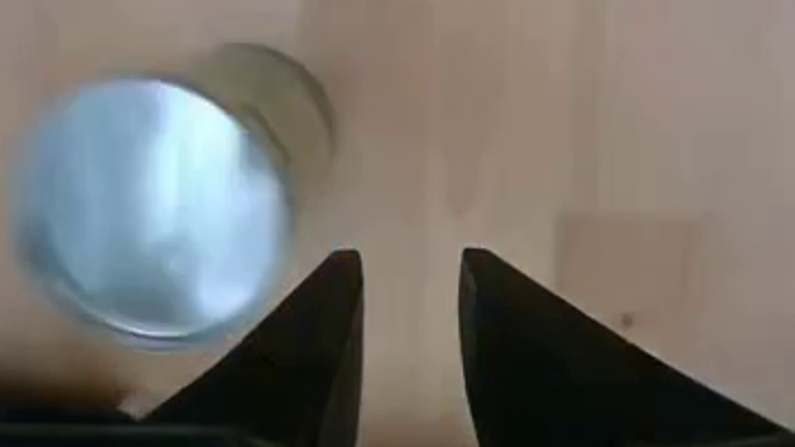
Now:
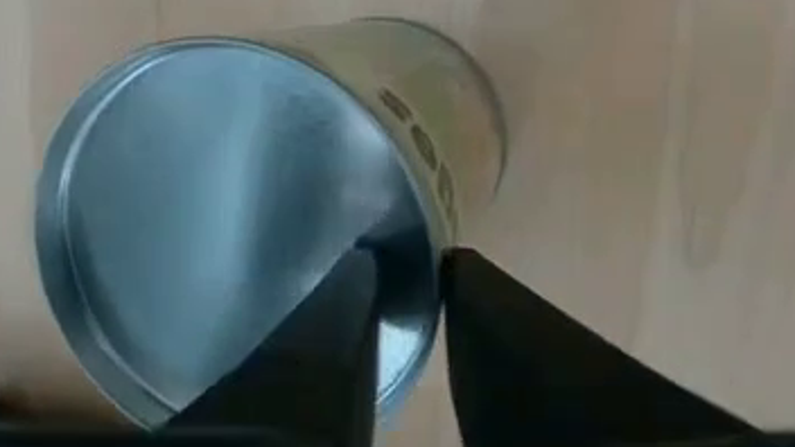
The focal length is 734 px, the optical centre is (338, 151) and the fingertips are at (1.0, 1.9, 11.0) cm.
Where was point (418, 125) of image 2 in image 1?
[272, 128]
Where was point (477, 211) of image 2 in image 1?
[318, 189]
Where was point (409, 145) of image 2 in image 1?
[273, 149]
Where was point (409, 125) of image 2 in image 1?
[267, 130]
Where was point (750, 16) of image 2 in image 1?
[484, 33]
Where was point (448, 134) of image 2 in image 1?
[291, 131]
